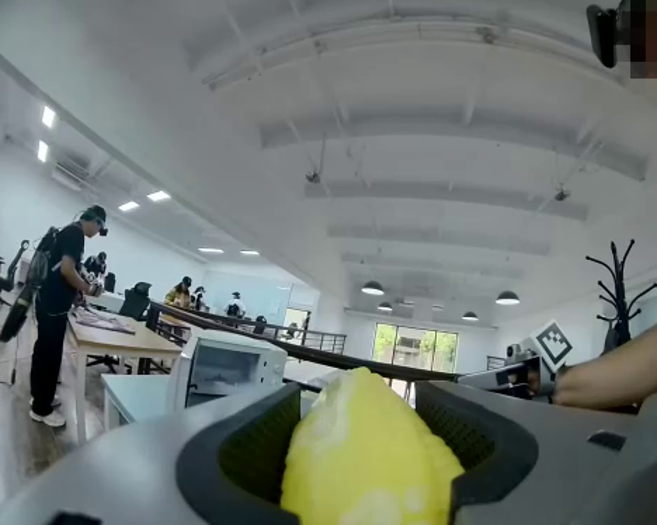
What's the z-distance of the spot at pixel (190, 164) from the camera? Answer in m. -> 2.09
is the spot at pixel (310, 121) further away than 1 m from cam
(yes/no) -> Yes.
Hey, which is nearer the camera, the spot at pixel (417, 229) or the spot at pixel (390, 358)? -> spot at pixel (417, 229)
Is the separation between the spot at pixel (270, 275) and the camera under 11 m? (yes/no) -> Yes.
